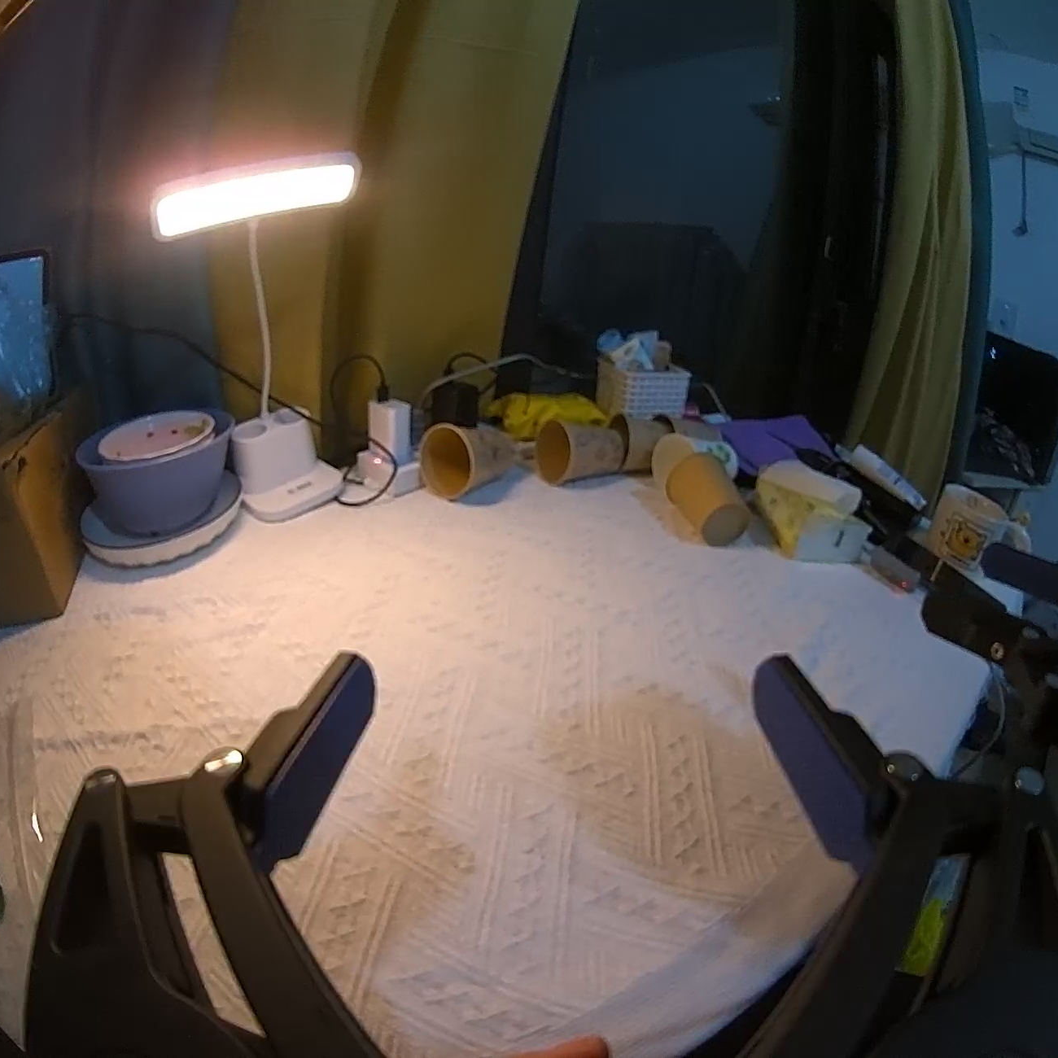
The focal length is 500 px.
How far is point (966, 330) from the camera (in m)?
0.85
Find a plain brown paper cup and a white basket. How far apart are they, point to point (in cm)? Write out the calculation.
Plain brown paper cup: at (570, 449), depth ≈ 54.7 cm
White basket: at (643, 395), depth ≈ 60.9 cm
Difference in the image plane ≈ 12.4 cm
Depth difference = 60.9 − 54.7 = 6.2 cm
Distance = √(difference in the image plane² + depth difference²) = √(12.4² + 6.2²) = 13.9 cm
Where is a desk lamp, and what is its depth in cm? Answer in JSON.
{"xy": [277, 465], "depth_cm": 43.5}
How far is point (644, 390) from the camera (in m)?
0.61
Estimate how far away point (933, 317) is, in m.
0.87
